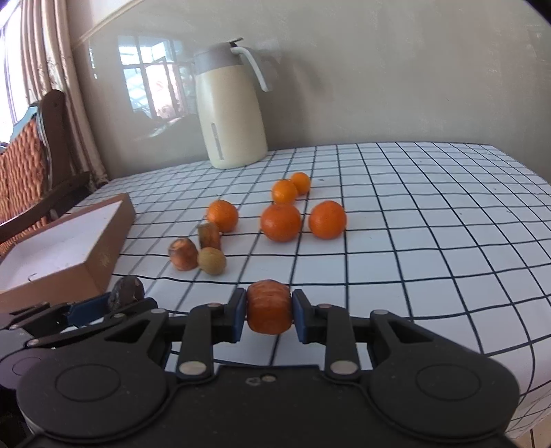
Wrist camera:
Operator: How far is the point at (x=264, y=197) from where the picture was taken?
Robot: Approximately 37.6 cm
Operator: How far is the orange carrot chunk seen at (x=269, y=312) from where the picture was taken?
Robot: Approximately 12.2 cm
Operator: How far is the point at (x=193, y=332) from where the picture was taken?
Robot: Approximately 7.5 cm
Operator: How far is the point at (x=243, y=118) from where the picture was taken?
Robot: Approximately 48.3 cm
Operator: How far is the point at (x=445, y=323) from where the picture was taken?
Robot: Approximately 14.3 cm
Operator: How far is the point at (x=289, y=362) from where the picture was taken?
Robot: Approximately 15.1 cm
